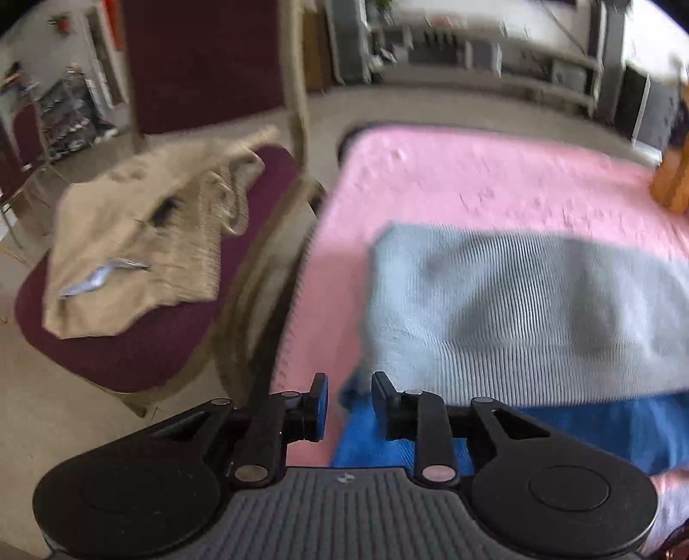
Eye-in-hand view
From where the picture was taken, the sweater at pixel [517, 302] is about 0.226 meters away.
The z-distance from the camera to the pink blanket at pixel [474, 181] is 0.384 meters.
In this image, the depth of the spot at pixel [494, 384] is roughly 0.197 meters.
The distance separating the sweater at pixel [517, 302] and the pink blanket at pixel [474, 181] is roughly 0.230 meters.
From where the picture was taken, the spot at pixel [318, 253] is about 0.321 meters away.
